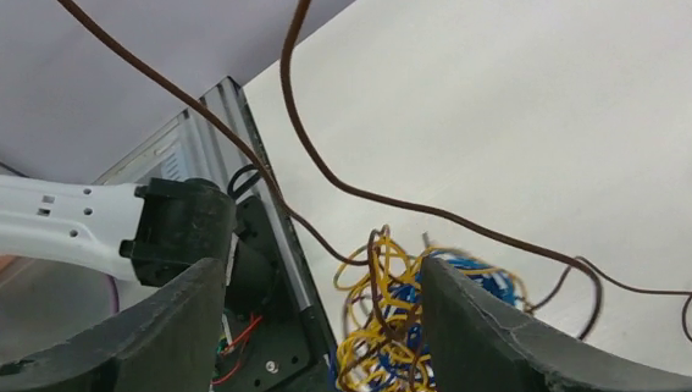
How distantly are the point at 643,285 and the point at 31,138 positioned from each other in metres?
0.68

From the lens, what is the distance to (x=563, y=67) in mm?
450

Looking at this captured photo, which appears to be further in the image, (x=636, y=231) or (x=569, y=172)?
(x=569, y=172)

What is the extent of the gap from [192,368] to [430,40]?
484 millimetres

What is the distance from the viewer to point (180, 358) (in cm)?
10.4

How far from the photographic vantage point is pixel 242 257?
441 millimetres

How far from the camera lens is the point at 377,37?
0.58m

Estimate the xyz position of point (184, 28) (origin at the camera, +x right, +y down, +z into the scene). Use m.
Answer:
(-0.192, -0.199, 0.623)

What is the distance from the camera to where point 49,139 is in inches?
25.98

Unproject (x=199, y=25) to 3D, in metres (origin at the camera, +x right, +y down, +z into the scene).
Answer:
(-0.175, -0.204, 0.626)

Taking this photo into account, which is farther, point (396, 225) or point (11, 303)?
point (11, 303)

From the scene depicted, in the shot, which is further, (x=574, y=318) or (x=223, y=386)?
(x=223, y=386)

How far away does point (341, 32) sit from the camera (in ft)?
2.02

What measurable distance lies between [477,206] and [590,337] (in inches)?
5.05

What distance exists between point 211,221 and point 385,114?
217 mm

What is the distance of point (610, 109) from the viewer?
0.41 meters

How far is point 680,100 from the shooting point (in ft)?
1.28
